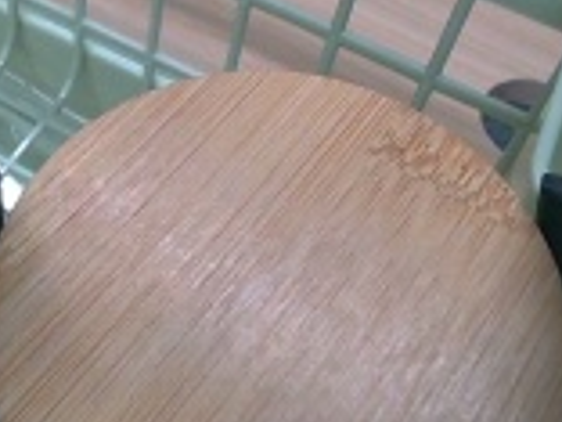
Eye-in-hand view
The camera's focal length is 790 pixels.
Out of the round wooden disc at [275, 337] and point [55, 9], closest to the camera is the round wooden disc at [275, 337].
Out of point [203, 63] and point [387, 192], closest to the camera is point [387, 192].
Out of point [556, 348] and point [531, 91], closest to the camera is point [556, 348].
